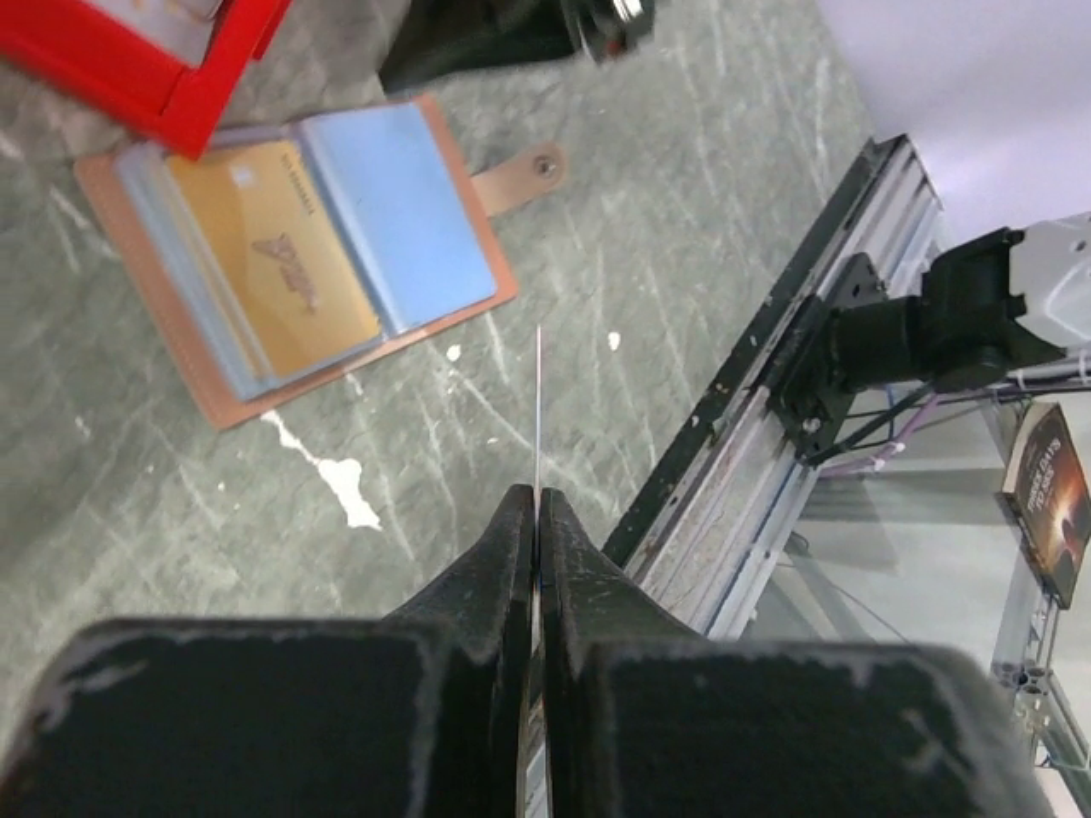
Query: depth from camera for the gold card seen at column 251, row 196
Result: 25.1 cm.
